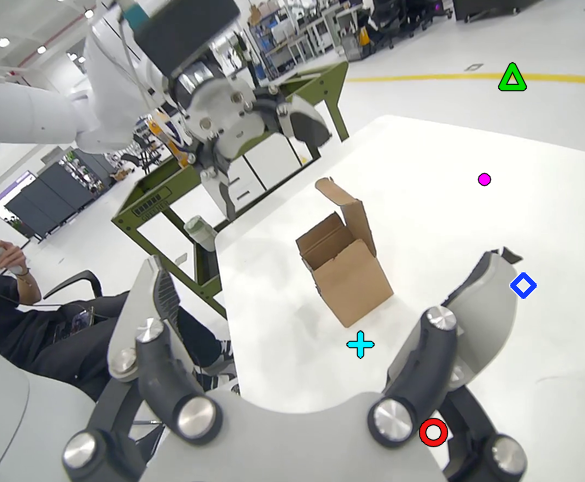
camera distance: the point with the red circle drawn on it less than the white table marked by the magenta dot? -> yes
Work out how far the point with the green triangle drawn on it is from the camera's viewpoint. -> It's about 175.8 cm away.
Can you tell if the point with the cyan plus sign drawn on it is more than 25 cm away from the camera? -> yes
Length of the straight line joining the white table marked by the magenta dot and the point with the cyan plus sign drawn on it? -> Looks like 32.0 cm.
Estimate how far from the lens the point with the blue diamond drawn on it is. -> 26.8 cm, roughly.
